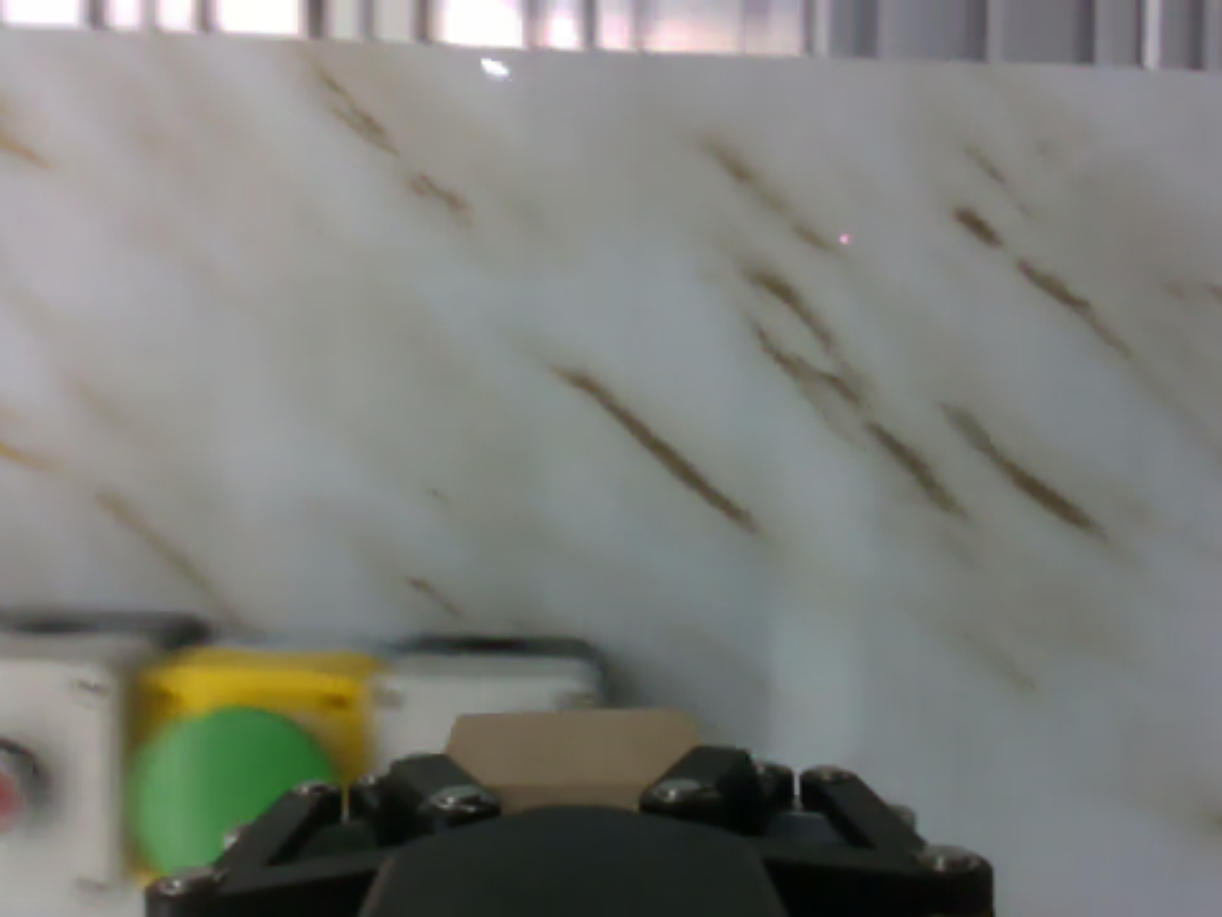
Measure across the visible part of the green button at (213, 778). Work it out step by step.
Real size ≈ 5.8 cm
Opposite edges: (133, 830), (296, 726)
Apparent size = √((296 − 133)² + (830 − 726)²) = 193 px
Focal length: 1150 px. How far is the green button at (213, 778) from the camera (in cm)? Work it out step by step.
Depth = focal length × real size / apparent size = 1150 × 5.8 / 193 = 34.6 cm
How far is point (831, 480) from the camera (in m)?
0.422
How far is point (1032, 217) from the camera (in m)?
0.418
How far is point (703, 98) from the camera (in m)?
0.417
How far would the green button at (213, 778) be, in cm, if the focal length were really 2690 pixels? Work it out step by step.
Depth = focal length × real size / apparent size = 2690 × 5.8 / 193 = 80.8 cm
